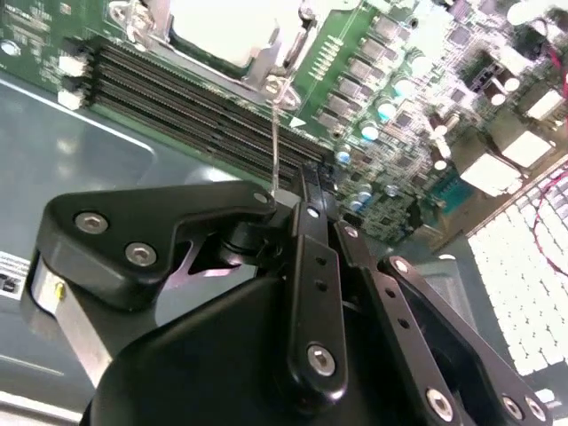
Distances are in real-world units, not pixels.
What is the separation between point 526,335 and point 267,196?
0.121 meters

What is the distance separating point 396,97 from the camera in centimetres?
18.0

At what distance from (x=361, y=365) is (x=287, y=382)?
22 millimetres

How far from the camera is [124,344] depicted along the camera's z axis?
6.4 centimetres

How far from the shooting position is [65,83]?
0.180 m

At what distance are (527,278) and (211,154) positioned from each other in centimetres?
17.6

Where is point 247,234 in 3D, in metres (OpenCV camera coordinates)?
(-0.011, 0.007, 0.106)

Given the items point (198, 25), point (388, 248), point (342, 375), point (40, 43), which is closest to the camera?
point (342, 375)

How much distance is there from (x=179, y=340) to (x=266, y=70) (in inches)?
5.76

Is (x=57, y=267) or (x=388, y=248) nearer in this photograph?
(x=57, y=267)

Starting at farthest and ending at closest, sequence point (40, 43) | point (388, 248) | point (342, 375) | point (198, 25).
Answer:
point (388, 248) → point (40, 43) → point (198, 25) → point (342, 375)

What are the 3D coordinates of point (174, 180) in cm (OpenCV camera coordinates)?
(-6.3, -1.8, 20.6)

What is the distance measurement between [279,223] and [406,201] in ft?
0.457

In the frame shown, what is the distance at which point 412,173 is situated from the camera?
21.2cm

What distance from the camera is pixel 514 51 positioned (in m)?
0.160

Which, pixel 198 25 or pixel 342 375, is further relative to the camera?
pixel 198 25

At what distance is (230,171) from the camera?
0.740 ft

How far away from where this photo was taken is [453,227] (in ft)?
0.668

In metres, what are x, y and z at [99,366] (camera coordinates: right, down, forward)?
(-0.034, 0.028, 0.064)

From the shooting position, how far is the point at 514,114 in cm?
17.0

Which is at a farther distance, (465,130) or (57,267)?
(465,130)

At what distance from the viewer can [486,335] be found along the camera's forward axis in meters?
0.156

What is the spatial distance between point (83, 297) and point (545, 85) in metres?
0.200
